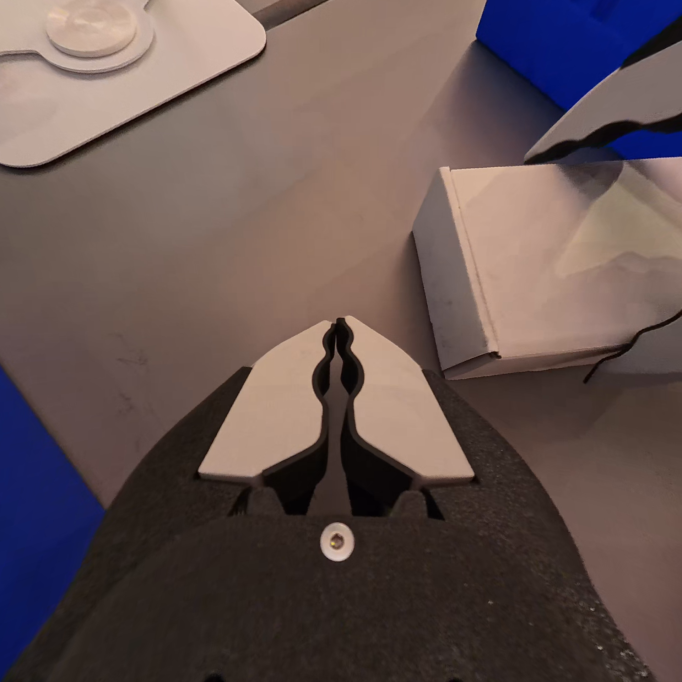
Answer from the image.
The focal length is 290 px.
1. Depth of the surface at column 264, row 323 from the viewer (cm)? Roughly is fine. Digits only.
18
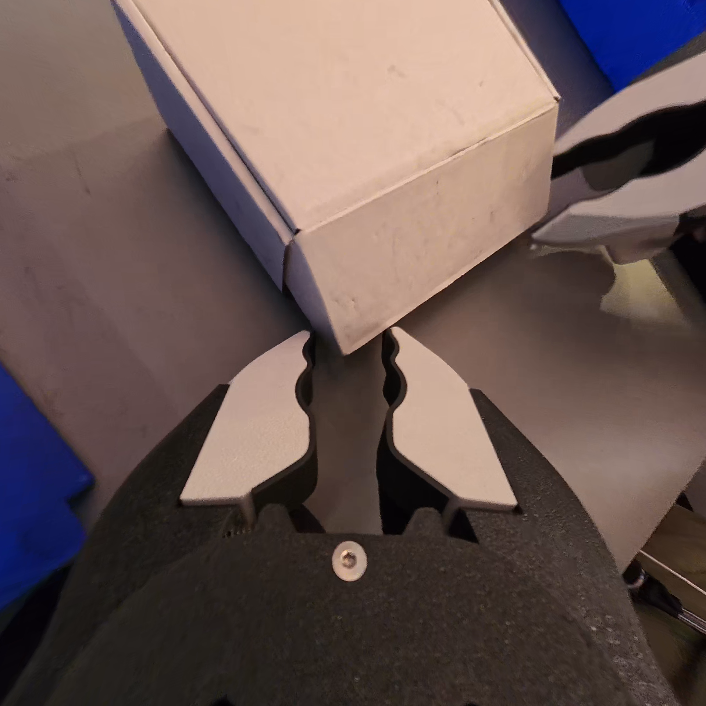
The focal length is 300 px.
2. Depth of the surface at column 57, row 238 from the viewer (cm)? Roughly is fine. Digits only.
13
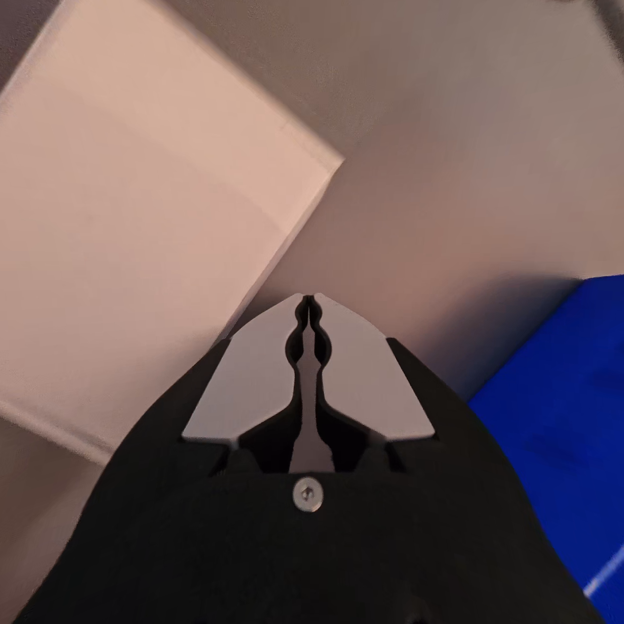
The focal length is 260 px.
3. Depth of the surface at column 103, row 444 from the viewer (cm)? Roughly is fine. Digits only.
11
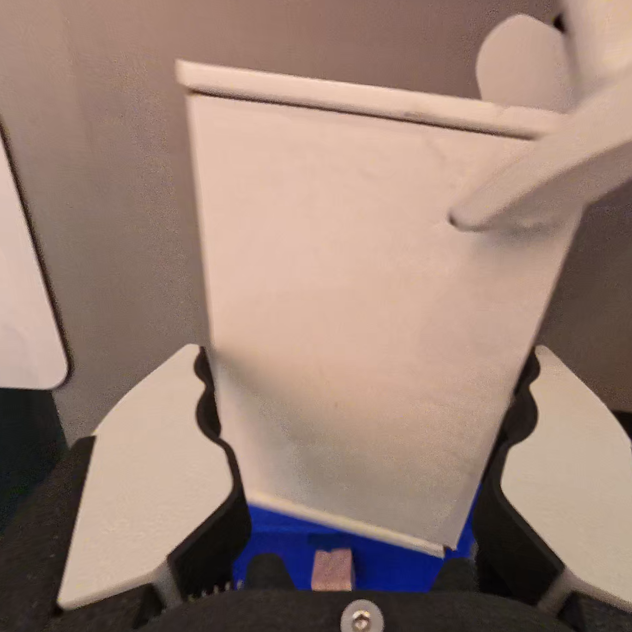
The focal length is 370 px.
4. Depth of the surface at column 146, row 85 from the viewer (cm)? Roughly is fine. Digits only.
28
